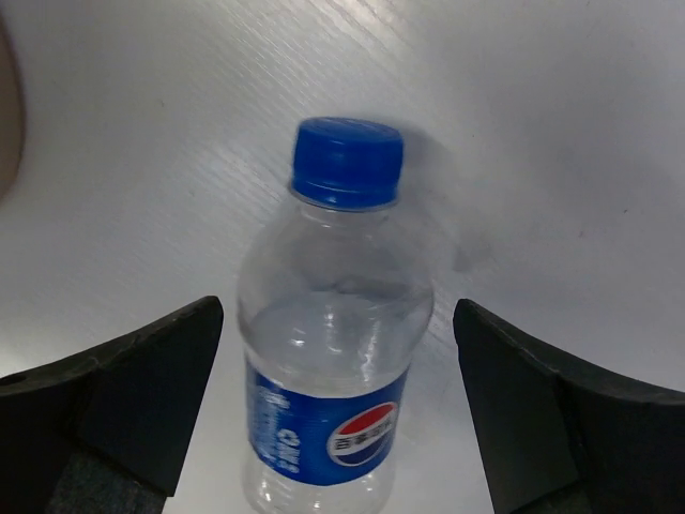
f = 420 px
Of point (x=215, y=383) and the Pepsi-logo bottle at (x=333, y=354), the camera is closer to the Pepsi-logo bottle at (x=333, y=354).
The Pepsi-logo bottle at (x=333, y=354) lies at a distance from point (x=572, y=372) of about 7.1 cm.
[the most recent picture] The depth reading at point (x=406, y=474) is 22.0 cm.
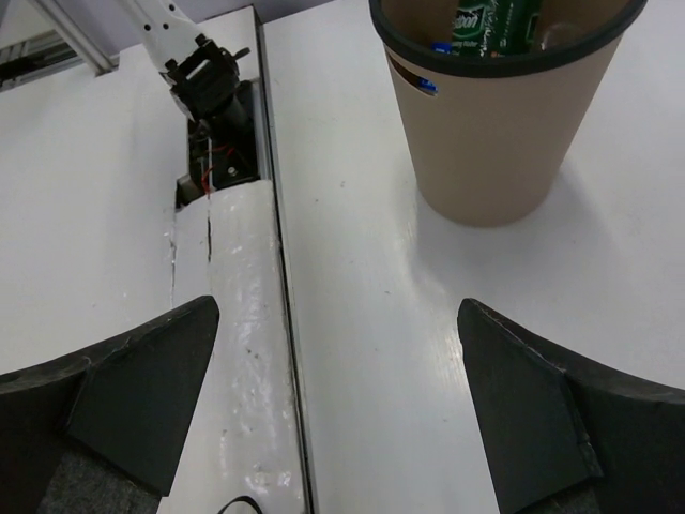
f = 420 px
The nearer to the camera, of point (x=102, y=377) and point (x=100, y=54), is point (x=102, y=377).
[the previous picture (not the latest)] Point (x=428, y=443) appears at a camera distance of 20.7 cm.
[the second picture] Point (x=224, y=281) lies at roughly 52.4 cm from the camera.
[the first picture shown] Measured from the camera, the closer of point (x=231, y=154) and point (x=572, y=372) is point (x=572, y=372).
